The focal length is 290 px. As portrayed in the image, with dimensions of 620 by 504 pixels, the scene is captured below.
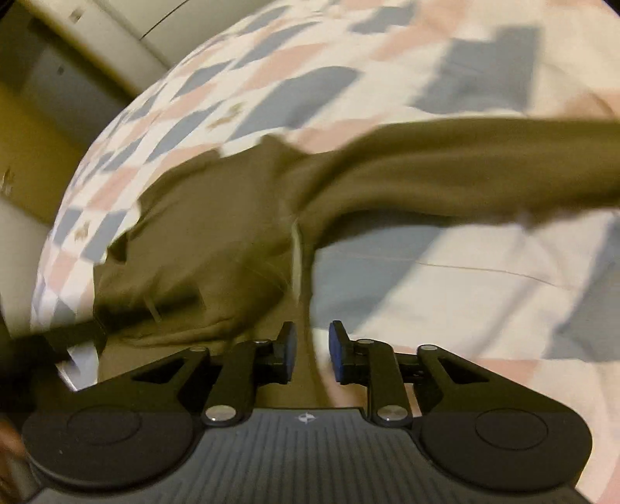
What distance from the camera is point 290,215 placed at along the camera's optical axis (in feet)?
0.816

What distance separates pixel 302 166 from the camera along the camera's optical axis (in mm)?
268

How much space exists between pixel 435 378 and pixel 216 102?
1.921 ft

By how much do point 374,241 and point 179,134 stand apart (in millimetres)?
488

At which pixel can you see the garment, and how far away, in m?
(201, 232), 0.335 m

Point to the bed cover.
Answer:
(464,290)

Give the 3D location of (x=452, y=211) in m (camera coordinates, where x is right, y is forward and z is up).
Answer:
(0.103, 0.185, 0.036)

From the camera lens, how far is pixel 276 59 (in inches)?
17.92

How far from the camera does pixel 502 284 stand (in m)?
0.166

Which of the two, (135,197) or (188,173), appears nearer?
(188,173)

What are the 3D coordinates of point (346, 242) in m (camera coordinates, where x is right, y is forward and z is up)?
(0.031, 0.225, 0.016)

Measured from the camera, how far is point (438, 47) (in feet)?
0.872

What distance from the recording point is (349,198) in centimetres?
21.2

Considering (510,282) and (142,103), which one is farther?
(142,103)

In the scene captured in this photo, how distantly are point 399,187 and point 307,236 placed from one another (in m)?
0.083

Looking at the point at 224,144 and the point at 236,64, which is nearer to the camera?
the point at 224,144

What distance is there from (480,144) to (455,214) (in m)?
0.065

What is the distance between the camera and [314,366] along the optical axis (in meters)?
0.178

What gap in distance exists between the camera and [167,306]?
29.6 cm
